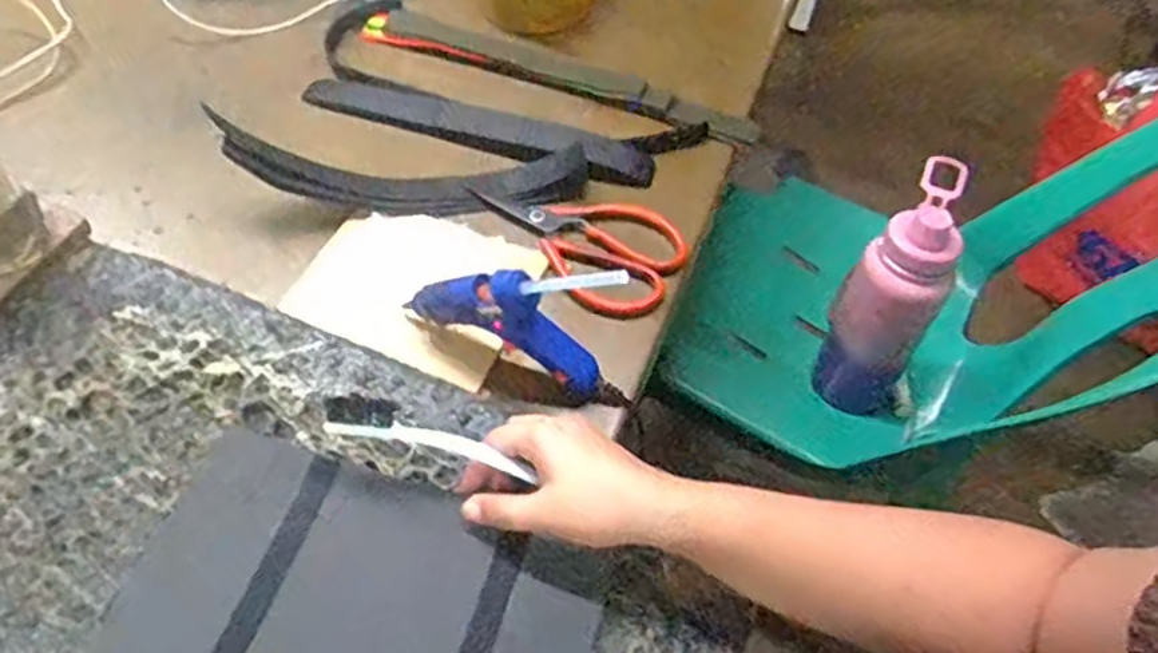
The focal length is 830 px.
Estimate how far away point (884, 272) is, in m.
0.817
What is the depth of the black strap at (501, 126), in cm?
69.1
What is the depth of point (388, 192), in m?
0.608
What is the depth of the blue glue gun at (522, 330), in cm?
52.0
